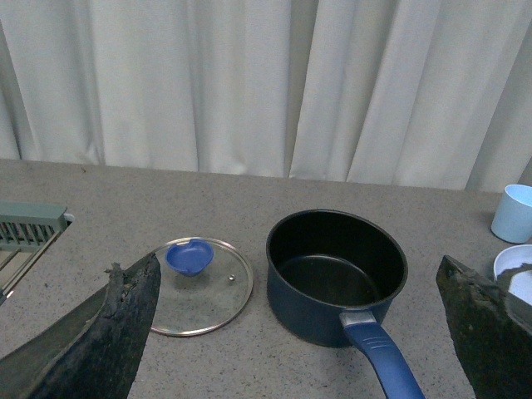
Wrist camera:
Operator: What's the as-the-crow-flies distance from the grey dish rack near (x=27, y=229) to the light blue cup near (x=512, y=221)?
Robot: 0.843 m
